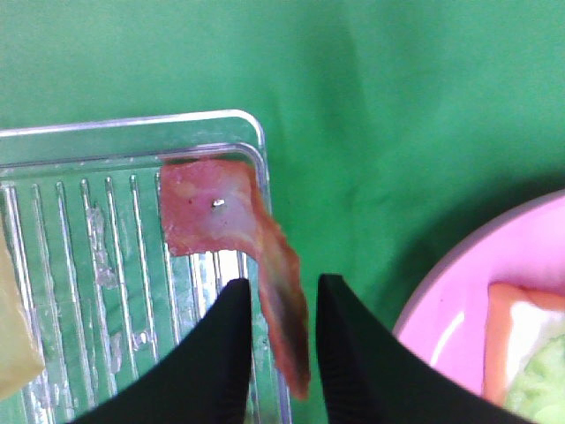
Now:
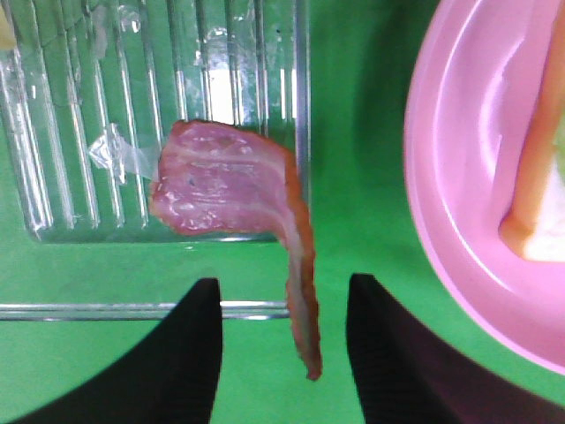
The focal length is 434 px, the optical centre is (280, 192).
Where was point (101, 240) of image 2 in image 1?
out of view
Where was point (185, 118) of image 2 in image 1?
hidden
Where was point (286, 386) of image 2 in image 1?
out of view
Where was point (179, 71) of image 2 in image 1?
hidden
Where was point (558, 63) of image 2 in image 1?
[491, 365]
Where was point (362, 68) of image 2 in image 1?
hidden
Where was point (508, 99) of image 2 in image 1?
hidden
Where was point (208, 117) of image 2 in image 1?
hidden
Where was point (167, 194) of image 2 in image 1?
out of view
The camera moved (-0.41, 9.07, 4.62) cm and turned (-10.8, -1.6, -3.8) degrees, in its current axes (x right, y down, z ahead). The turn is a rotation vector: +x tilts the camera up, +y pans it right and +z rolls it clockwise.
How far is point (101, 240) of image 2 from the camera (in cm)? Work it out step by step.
In image 1: out of view, so can't triangulate
Estimated depth: about 19.7 cm
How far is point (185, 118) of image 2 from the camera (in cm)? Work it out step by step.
In image 1: hidden, so can't triangulate
Estimated depth: about 17.9 cm
